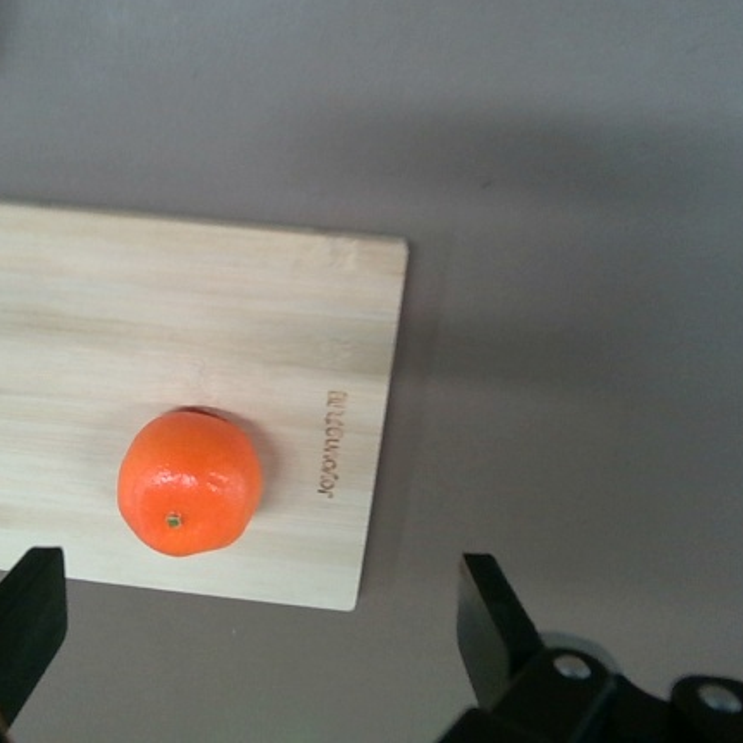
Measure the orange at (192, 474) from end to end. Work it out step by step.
Actual span ≈ 7.4 cm
Opposite edges: (167, 552), (213, 414)
Span in pixels = √((213 - 167)² + (552 - 414)²) = 145 px
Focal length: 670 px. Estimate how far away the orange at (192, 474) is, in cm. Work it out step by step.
Distance = focal length × actual span / span in pixels = 670 × 7.4 / 145 = 34.2 cm
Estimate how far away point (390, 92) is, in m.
0.32
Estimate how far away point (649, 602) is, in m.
0.42
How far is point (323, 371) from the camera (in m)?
0.36
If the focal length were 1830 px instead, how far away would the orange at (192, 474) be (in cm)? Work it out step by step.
Distance = focal length × actual span / span in pixels = 1830 × 7.4 / 145 = 93.4 cm
